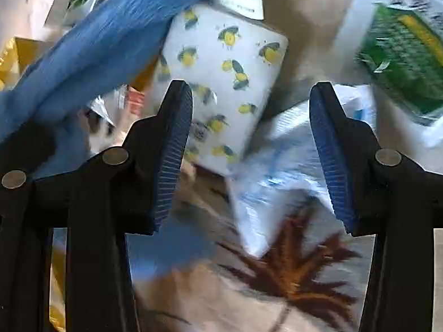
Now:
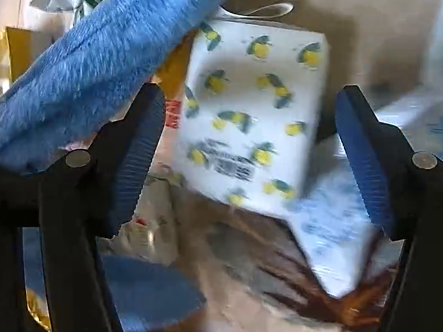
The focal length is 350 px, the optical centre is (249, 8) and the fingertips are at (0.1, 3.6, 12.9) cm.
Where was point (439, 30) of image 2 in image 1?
[345, 32]
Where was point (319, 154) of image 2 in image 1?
[259, 132]
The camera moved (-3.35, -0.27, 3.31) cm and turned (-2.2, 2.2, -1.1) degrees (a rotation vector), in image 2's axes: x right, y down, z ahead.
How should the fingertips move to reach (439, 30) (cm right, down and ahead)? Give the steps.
In image 1: (345, 32)
Lens distortion: too large to triangulate
Depth ≈ 11.6 cm
Right of the camera ≈ 7.0 cm
Down from the camera ≈ 0.8 cm
Offset = (right, down, depth) - fingertips = (7.0, 0.8, 11.6) - (0.1, 3.6, 12.9) = (6.9, -2.8, -1.3) cm
Would closing now pinch that exact spot? no
